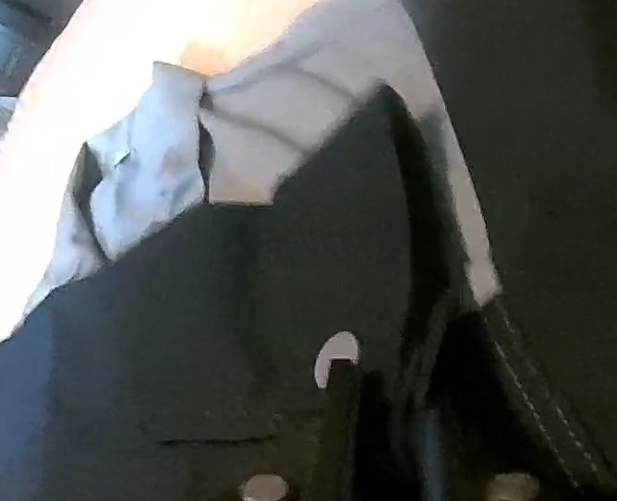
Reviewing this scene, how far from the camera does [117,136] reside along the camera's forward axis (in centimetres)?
38.4

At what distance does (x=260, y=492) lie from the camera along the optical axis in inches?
3.36

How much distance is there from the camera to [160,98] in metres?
0.331

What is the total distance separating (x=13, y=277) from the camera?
543 millimetres

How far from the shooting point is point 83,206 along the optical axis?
0.378 metres
